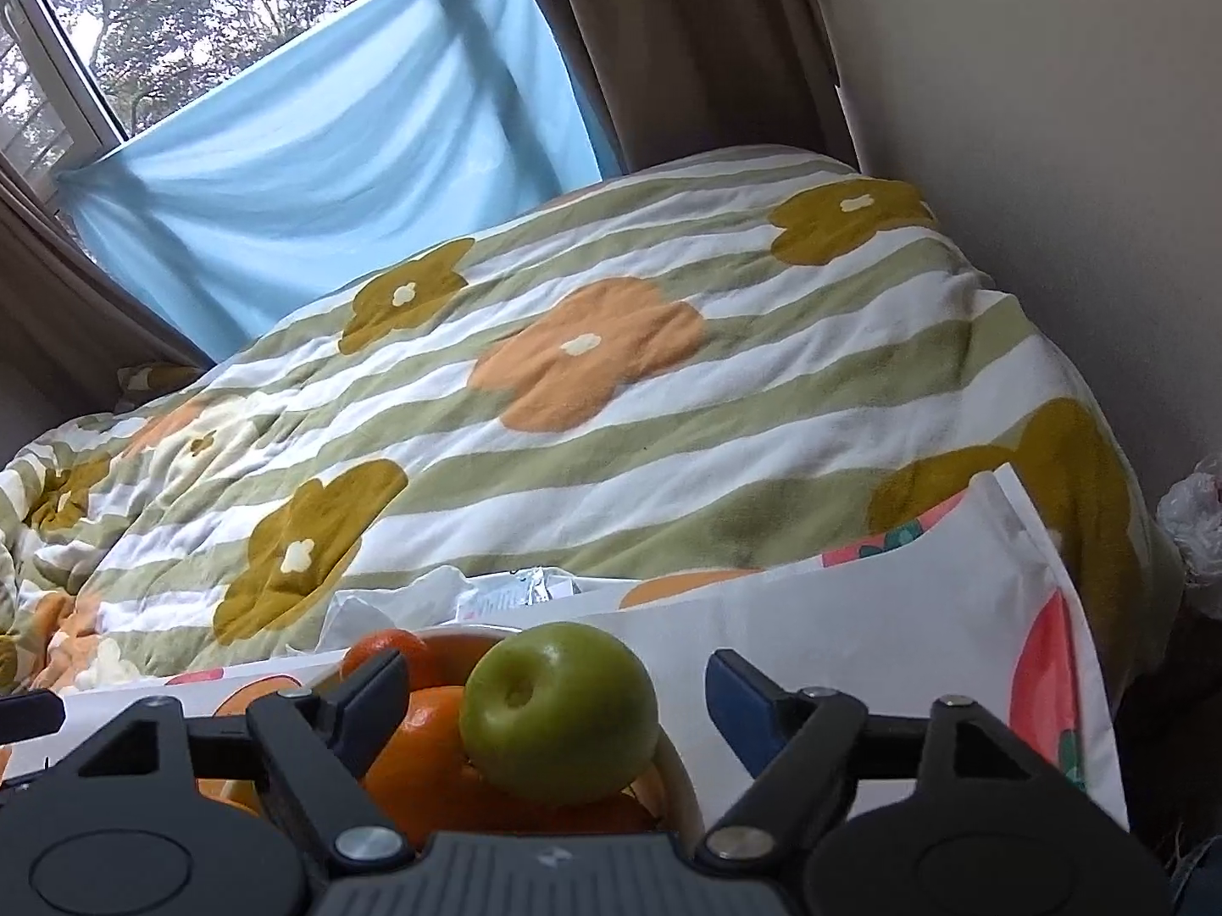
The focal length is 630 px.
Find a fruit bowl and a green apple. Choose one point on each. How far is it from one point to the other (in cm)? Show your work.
Fruit bowl: at (663, 791), depth ≈ 16.5 cm
Green apple: at (560, 702), depth ≈ 13.3 cm
Offset in the image plane ≈ 4.8 cm
Depth offset = 16.5 - 13.3 = 3.2 cm
Total distance = √(offset in the image plane² + depth offset²) = √(4.8² + 3.2²) = 5.8 cm
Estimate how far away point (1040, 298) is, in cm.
63.8
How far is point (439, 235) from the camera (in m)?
1.391
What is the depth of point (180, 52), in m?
0.996
